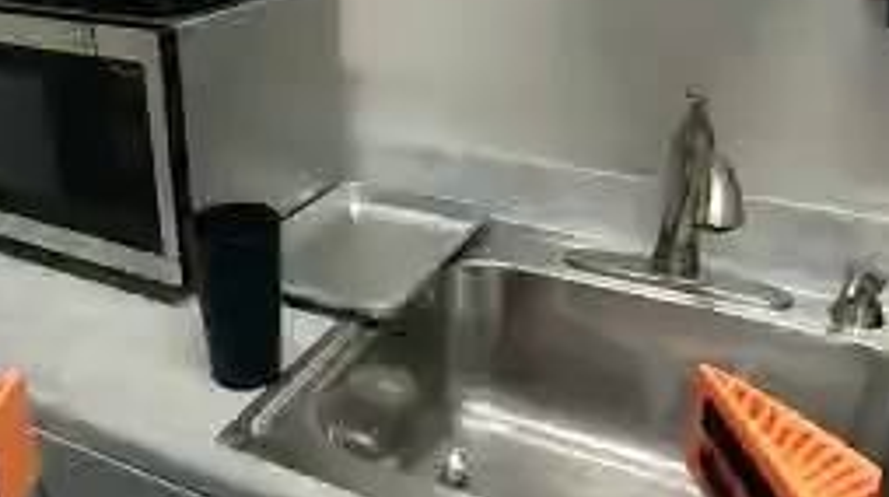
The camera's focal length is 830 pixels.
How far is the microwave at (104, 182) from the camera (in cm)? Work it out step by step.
True size ≈ 27.4 cm
Edges: (98, 17), (108, 272)
Size in pixels = sqrt((108 - 98)^2 + (272 - 17)^2) = 255 px
Distance from the camera = focal length * true size / size in pixels = 830 * 27.4 / 255 = 89.2 cm
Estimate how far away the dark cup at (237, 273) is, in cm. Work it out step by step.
True size ≈ 16.5 cm
Edges: (235, 204), (242, 386)
Size in pixels = sqrt((242 - 235)^2 + (386 - 204)^2) = 182 px
Distance from the camera = focal length * true size / size in pixels = 830 * 16.5 / 182 = 75.2 cm
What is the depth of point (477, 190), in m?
1.100
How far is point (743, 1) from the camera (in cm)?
89.8
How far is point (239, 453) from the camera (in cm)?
69.7
